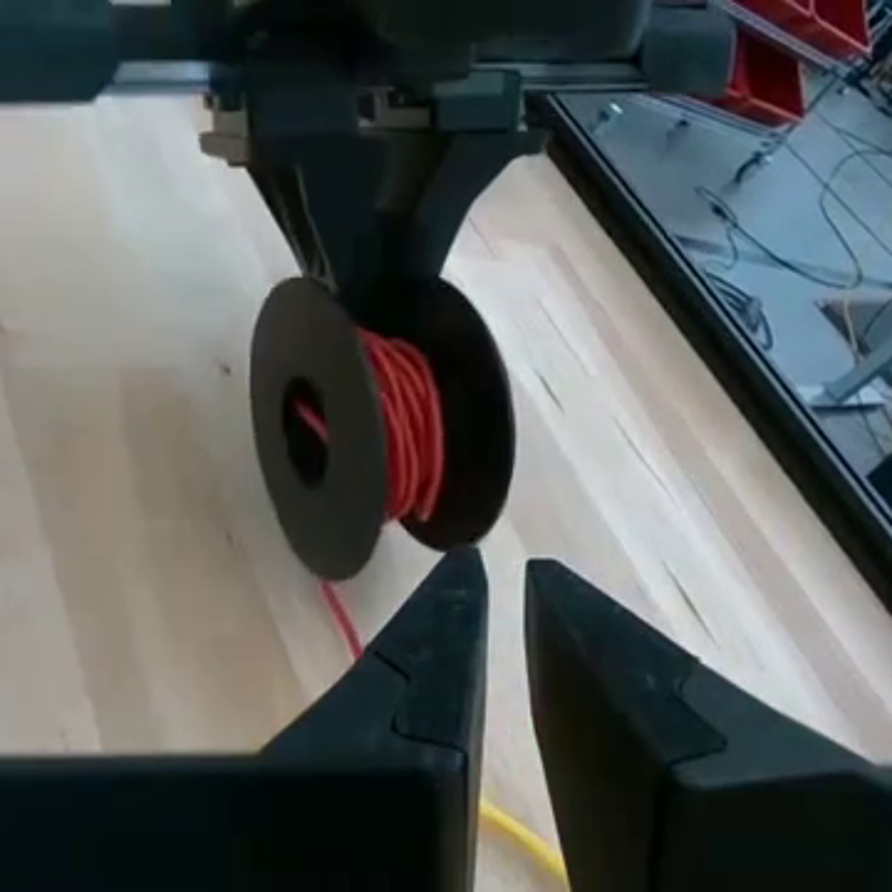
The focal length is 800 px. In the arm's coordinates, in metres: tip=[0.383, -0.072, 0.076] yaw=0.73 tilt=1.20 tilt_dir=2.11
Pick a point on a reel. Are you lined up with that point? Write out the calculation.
Reel: pixel (370, 444)
Going straight down, the gripper lands at: (294, 808)
Gap right in the image ≈ -0.010 m, ignoring height (the point only appears right of the landing spot because of the viewpoint)
Gap up in the image ≈ 0.053 m
Image right, in the arm's axes = (cos(yaw), sin(yaw)) = (cos(0.73), sin(0.73)) = (0.745, 0.667)
Image up, in the arm's axes = (-sin(yaw), cos(yaw)) = (-0.667, 0.745)
Move = gap right × image right + gap up × image up = -0.010 × (0.745, 0.667) + 0.053 × (-0.667, 0.745) = (-0.043, 0.033) m
New position = tip + move = (0.383, -0.072) + (-0.043, 0.033) = (0.340, -0.039) m
Distance to move = √((-0.043)² + 0.033²) = 0.054 m
Lined up (within 0.02 m)? 0.054 ≥ 0.02, so no
